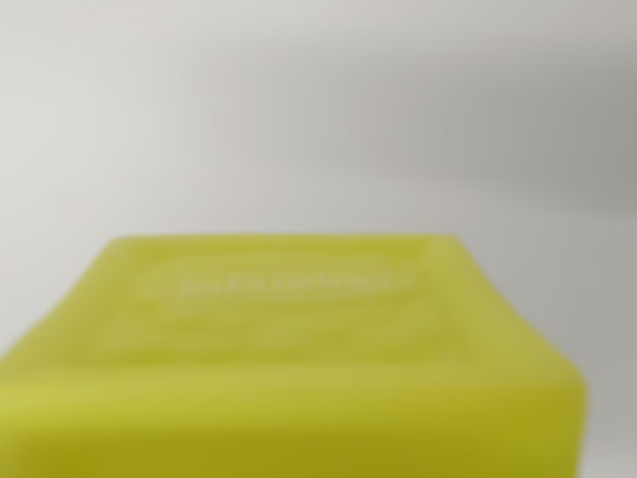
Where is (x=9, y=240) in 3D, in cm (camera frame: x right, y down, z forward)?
(-13.9, 0.1, 32.5)

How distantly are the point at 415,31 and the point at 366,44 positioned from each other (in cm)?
2.1

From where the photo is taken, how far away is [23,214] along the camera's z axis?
1.057 feet

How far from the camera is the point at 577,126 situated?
31.9 centimetres

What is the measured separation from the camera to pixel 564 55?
31.2cm

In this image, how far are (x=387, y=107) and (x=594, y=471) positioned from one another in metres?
0.206

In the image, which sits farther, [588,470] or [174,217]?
[588,470]

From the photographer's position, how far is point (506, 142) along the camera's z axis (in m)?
0.320

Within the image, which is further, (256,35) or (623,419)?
(623,419)

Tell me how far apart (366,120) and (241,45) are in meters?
0.060

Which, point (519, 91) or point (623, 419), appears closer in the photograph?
point (519, 91)

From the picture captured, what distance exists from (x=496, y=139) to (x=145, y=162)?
15.1cm

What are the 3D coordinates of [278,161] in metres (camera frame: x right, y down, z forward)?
(-0.018, -0.034, 0.319)

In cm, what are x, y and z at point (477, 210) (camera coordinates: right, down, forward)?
(7.0, -1.3, 32.7)

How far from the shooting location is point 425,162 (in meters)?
0.321

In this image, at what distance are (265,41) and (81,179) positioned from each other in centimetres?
9.9

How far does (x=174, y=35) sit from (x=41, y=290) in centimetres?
12.9

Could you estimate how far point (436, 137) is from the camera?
31.8 cm

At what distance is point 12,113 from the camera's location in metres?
0.311

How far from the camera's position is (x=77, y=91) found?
12.19 inches

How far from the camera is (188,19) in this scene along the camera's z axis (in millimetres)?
304
